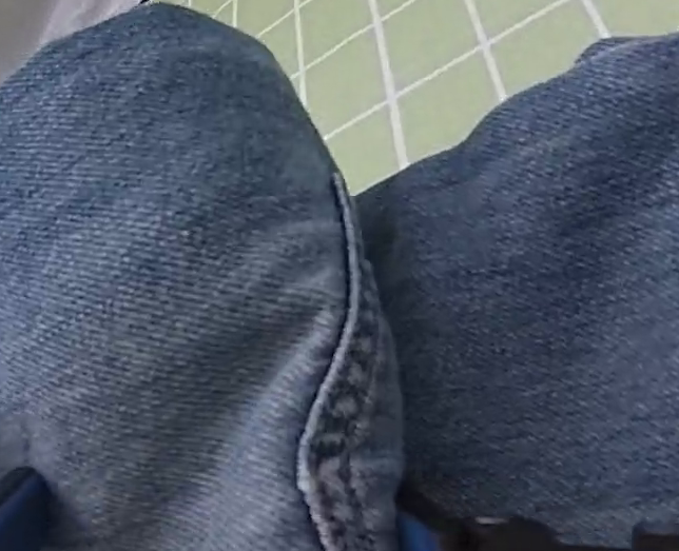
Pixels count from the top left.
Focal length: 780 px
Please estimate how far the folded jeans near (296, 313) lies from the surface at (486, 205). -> approx 5.4 cm
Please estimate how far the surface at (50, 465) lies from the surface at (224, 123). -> approx 6.1 cm
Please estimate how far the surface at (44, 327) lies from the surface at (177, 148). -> approx 3.5 cm
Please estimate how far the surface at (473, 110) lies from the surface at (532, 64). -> approx 2.4 cm
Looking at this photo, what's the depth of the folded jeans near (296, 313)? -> That's 11.4 cm.
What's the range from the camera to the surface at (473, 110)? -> It's about 23.9 cm away.
